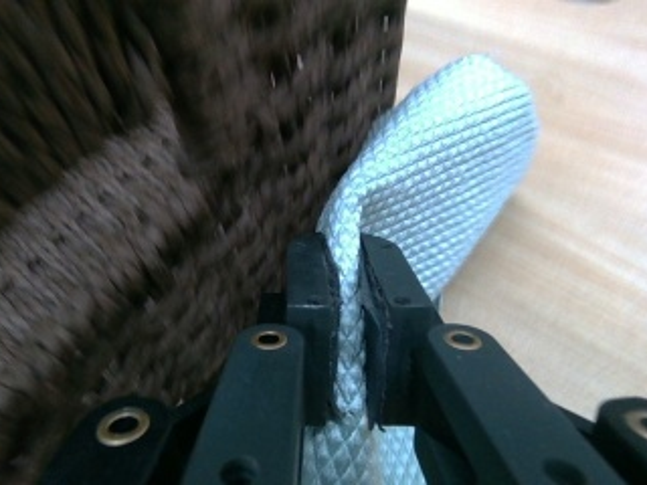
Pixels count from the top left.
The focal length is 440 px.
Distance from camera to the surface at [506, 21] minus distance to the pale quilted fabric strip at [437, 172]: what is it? Approximately 4.2 inches.
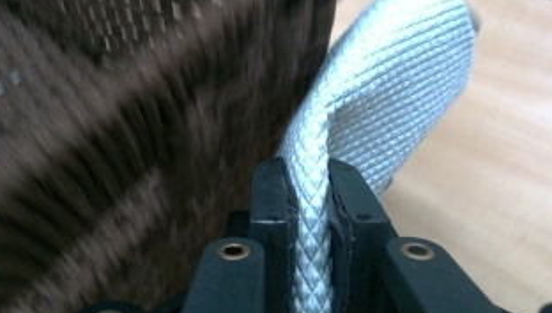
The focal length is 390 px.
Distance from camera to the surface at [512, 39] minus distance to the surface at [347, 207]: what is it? Approximately 8.0 inches.
